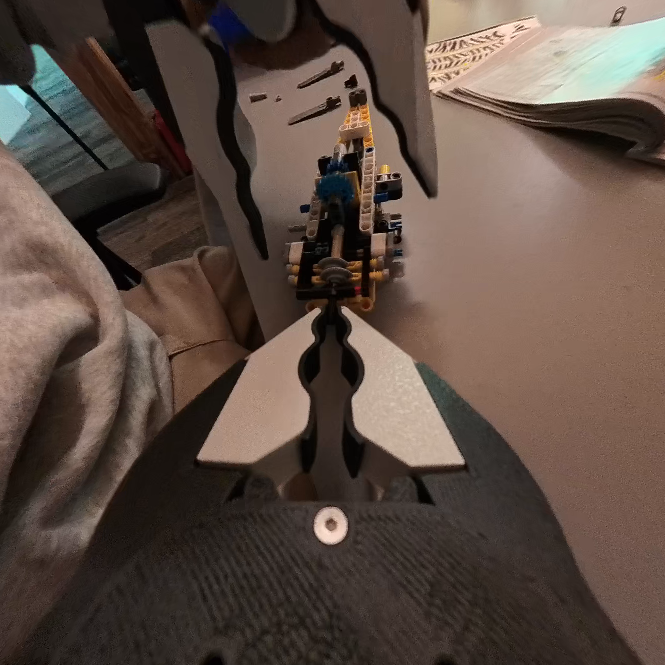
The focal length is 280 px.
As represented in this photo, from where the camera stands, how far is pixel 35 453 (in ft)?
0.414

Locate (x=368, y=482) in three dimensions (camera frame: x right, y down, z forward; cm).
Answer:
(1.8, 7.5, 13.9)

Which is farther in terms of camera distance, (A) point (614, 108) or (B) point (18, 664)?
(A) point (614, 108)

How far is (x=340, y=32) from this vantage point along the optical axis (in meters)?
0.108

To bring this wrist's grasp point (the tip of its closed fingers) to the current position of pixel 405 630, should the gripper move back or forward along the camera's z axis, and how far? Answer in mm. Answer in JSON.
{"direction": "back", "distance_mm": 114}

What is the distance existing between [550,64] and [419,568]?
1.265 feet

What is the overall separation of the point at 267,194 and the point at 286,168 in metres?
0.039

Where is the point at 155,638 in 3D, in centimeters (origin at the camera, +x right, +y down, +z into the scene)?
(-2.4, 4.2, 3.8)

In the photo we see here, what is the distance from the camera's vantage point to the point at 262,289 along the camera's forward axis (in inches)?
8.52

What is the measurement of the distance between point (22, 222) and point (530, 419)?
301mm

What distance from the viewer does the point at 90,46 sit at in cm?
123.8

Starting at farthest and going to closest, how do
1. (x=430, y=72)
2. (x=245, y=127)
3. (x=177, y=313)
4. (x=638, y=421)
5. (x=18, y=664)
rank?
(x=430, y=72) → (x=177, y=313) → (x=245, y=127) → (x=638, y=421) → (x=18, y=664)

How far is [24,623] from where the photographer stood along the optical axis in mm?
107

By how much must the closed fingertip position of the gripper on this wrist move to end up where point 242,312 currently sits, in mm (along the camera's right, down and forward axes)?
(-90, -6, 128)

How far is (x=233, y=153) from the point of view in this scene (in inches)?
5.41

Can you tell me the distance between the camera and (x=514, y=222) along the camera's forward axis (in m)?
0.188

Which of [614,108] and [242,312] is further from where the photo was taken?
[242,312]

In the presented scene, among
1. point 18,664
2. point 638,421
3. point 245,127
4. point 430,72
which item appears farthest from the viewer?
point 430,72

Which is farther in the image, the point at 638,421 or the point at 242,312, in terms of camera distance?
the point at 242,312

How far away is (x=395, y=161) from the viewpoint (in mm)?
246

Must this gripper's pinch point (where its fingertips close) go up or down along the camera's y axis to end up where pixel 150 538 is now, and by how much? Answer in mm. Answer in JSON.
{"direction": "down", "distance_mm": 52}

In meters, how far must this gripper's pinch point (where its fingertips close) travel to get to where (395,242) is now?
0.073

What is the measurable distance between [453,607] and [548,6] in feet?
1.706

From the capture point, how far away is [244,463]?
0.064m

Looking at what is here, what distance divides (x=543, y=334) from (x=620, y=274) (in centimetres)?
5.7

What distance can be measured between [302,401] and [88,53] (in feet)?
6.656

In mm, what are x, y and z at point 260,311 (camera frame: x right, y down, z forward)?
(-53, -15, 205)
